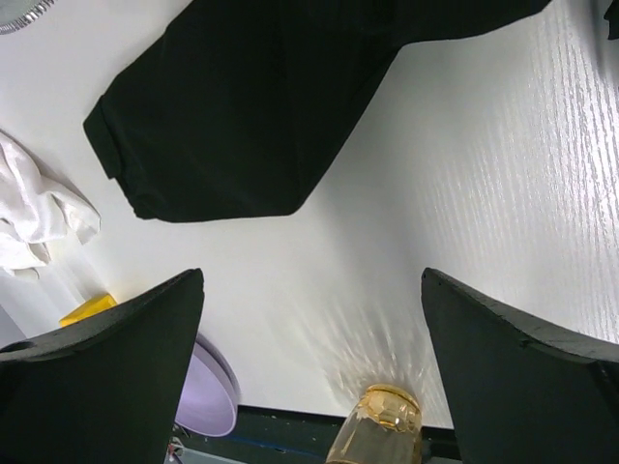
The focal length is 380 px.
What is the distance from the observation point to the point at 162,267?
43.7 cm

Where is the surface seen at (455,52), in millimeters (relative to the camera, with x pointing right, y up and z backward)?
(80, 103, -213)

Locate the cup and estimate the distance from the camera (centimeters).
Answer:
[377,426], 34.0 centimeters

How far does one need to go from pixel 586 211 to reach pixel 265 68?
0.702ft

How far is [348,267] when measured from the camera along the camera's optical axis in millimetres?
322

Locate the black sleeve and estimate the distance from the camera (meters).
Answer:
[272, 117], 0.249 meters

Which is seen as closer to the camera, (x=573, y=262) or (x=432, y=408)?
(x=573, y=262)

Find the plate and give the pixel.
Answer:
(208, 386)

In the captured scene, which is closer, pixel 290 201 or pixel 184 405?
pixel 290 201

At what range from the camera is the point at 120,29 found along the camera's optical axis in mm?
303

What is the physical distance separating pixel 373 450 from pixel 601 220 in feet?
0.80

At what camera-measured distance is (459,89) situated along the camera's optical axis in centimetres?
22.1

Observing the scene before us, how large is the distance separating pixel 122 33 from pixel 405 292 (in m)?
0.31

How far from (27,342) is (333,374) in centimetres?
35.3

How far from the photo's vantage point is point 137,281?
1.558ft

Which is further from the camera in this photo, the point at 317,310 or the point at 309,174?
the point at 317,310

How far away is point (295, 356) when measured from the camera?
41.3cm

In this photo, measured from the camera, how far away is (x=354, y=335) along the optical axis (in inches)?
14.18

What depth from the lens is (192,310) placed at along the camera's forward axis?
13.7 centimetres

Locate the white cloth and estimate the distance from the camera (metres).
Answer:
(34, 208), 0.438 metres

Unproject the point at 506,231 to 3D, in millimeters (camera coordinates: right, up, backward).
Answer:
(128, 2, -251)
